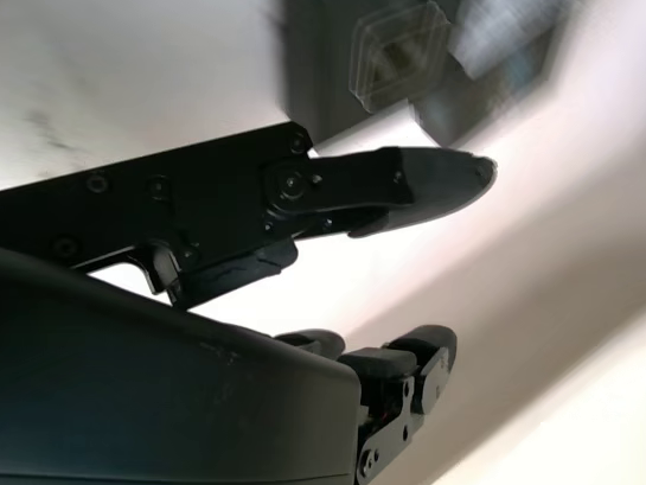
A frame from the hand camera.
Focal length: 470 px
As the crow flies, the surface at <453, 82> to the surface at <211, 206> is 8.1 inches.
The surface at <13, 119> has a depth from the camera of 6.8 inches.
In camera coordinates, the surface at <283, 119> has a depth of 9.8 inches.
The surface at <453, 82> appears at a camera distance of 9.9 inches.
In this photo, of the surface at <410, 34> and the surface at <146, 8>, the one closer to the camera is the surface at <146, 8>.
